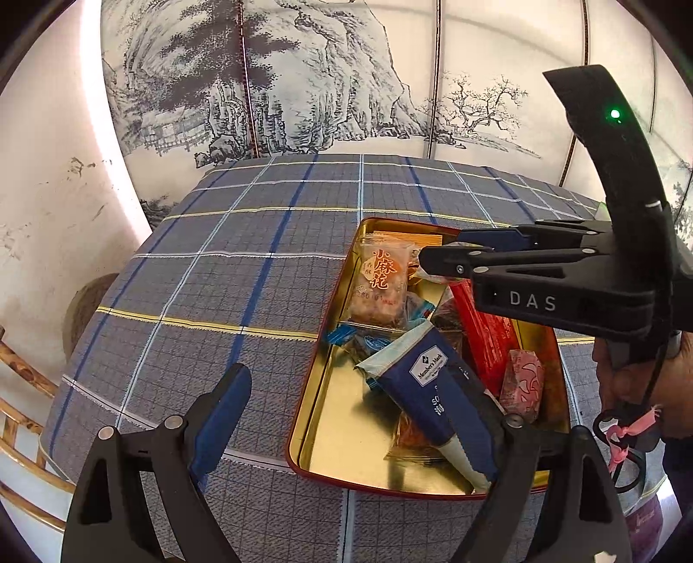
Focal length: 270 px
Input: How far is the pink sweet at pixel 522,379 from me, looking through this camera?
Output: 15.2 centimetres.
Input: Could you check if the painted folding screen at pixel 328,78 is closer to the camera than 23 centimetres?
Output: No.
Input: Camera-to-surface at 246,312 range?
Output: 24.4 centimetres.
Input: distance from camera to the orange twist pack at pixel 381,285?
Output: 20.4 centimetres.
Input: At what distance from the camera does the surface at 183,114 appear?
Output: 52.3 centimetres.
